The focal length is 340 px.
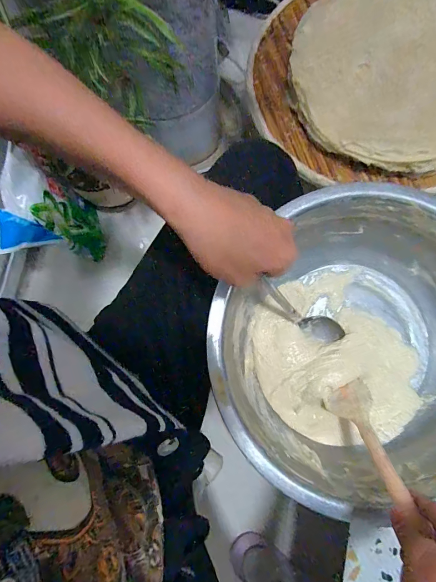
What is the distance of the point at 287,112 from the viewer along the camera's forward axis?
2.065 feet

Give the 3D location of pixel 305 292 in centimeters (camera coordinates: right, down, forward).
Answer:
(12.2, 0.2, 46.1)

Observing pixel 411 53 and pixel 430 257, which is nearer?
pixel 430 257

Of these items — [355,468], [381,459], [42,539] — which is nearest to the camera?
[42,539]

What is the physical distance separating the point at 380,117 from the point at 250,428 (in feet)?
1.894

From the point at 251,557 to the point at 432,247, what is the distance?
2.115 feet

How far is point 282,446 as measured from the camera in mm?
378

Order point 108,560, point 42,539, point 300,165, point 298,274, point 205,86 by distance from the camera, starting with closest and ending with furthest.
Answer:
point 42,539 < point 108,560 < point 298,274 < point 300,165 < point 205,86

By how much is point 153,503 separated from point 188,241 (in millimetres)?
226

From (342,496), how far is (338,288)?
0.250 m

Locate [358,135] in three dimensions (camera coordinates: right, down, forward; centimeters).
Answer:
(24.6, -27.0, 58.1)

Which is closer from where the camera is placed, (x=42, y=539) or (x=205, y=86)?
(x=42, y=539)

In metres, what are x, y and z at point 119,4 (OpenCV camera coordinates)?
(-0.109, -0.323, 0.402)

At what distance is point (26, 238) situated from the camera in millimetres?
643

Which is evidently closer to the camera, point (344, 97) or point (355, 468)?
point (355, 468)

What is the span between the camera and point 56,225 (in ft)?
2.194

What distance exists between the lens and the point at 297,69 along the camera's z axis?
60.7 centimetres

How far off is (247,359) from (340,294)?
0.512ft

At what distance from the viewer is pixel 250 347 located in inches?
17.38

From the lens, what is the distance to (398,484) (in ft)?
0.957

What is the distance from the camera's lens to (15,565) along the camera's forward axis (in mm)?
161

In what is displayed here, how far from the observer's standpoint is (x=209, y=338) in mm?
360

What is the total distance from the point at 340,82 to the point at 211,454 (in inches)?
29.72
